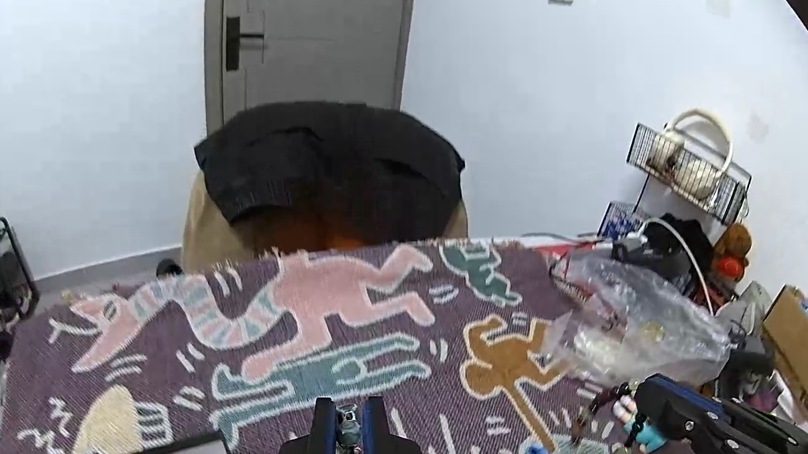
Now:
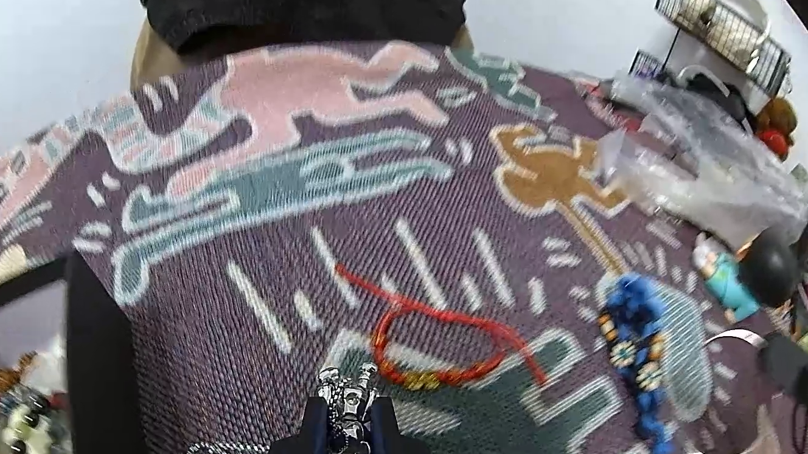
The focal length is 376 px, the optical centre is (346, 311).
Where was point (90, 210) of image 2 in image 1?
[183, 374]
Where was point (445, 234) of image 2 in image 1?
[420, 419]
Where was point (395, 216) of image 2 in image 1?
[391, 406]
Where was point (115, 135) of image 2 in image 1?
[193, 309]
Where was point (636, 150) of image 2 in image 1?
[578, 329]
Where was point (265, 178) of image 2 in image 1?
[310, 374]
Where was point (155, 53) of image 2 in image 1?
[210, 214]
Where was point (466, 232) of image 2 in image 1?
[434, 417]
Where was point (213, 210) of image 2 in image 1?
[277, 394]
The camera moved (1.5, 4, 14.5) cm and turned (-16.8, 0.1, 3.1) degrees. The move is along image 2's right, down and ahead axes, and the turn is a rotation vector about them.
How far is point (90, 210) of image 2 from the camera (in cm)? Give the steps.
Same point in image 1: (183, 374)
Lens distortion: too large to triangulate
Depth ~ 21.2 cm
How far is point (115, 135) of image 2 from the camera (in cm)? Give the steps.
Same point in image 1: (193, 309)
Lens distortion: too large to triangulate
Depth ~ 25.0 cm
